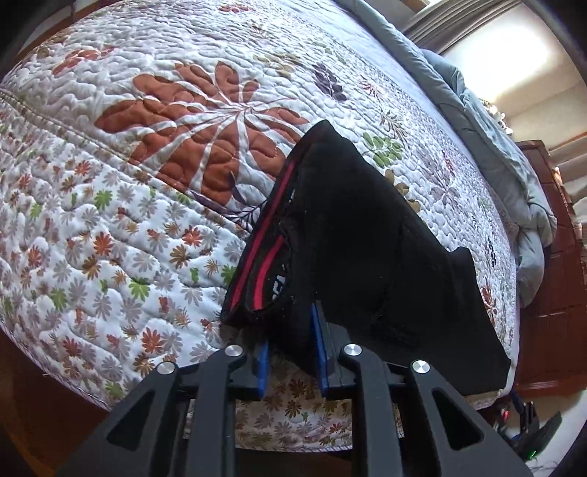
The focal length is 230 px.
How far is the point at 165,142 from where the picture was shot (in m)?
0.129

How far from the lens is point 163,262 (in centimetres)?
11.7

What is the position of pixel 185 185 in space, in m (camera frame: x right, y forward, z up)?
(-0.072, 0.134, 0.043)

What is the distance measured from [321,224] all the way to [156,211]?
10.3 centimetres

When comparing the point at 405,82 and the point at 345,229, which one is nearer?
the point at 345,229

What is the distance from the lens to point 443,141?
50.0 cm

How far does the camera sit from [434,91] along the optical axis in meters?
0.644

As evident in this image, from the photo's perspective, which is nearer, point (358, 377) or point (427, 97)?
point (358, 377)

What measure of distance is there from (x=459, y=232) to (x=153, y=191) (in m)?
0.460

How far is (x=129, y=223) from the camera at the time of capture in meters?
0.110

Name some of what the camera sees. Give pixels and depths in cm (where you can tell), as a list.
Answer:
- grey-blue blanket (488,121)
- reddish wooden cabinet (557,293)
- floral quilted bed (128,183): 11.4 cm
- red-striped waistband (264,252): 11.5 cm

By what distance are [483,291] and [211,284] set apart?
0.517 metres

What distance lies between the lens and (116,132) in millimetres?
109

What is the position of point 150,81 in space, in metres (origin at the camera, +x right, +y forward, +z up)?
(-0.124, 0.124, 0.146)

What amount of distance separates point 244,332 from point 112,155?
0.147m

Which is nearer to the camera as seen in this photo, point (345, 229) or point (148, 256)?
point (148, 256)

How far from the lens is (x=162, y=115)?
0.424ft

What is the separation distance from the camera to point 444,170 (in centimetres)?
39.5
